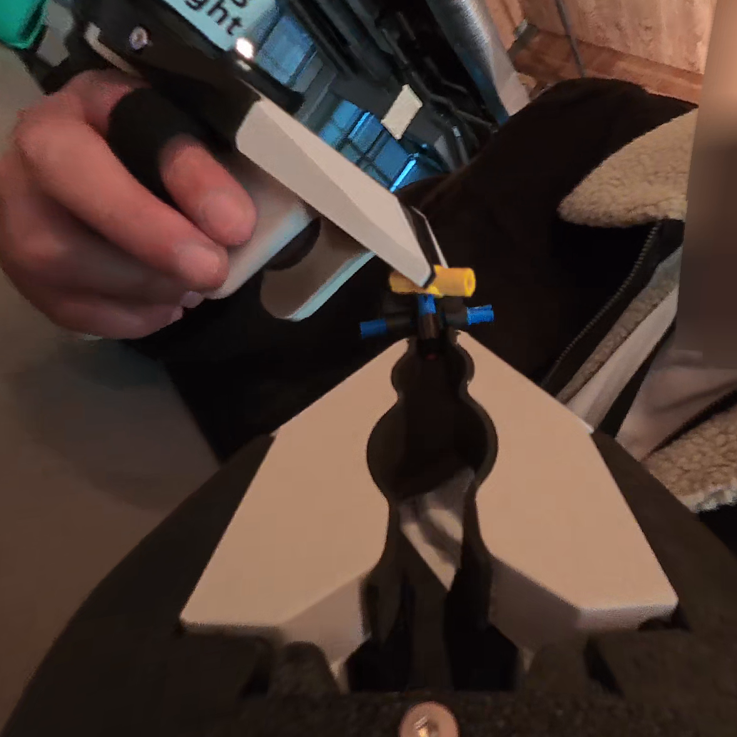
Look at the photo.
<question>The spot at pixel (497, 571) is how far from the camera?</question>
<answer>It's roughly 6.7 cm from the lens.</answer>
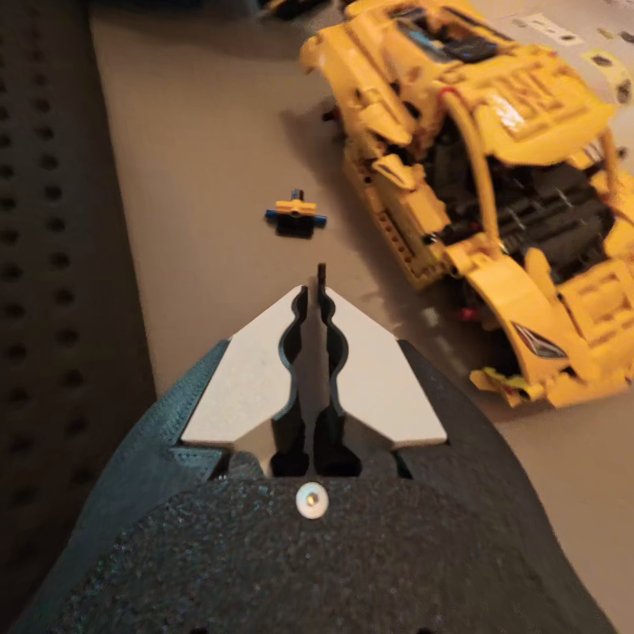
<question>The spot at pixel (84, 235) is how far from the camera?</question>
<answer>It's roughly 14.7 cm from the lens.</answer>
